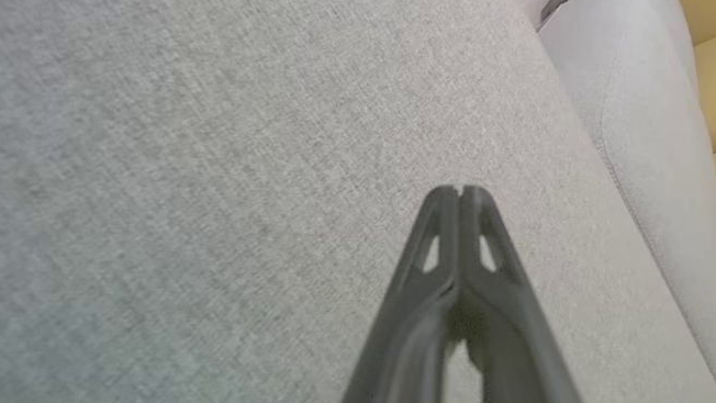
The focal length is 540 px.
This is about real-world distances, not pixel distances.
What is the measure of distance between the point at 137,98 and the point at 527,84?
0.776 ft

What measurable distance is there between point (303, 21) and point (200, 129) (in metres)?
0.058

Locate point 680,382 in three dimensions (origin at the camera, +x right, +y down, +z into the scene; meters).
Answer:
(0.217, 0.125, 0.338)

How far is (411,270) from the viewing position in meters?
0.084

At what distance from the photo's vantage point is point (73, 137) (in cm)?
12.6

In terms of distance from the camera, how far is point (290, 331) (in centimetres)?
14.8

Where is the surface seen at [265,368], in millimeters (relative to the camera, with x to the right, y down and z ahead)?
(-22, 41, 142)

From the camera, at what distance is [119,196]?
0.129 m

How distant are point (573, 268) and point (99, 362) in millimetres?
221

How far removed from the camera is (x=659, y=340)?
33.4 cm

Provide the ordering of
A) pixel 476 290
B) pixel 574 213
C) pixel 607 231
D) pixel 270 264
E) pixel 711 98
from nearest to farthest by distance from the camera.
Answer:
1. pixel 476 290
2. pixel 270 264
3. pixel 574 213
4. pixel 607 231
5. pixel 711 98

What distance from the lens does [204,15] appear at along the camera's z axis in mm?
155

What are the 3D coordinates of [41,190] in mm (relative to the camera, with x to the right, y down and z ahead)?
(-63, -2, 120)

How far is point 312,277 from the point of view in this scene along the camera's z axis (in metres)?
0.157

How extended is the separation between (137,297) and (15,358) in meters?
0.024

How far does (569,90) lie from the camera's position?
0.712m

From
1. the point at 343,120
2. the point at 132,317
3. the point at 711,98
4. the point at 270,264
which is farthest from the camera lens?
the point at 711,98

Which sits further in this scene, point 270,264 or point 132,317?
point 270,264

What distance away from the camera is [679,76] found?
112.9 centimetres

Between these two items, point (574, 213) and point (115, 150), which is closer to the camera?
point (115, 150)

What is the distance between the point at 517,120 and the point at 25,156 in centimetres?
22.2

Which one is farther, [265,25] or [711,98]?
[711,98]

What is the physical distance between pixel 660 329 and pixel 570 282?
0.138 metres
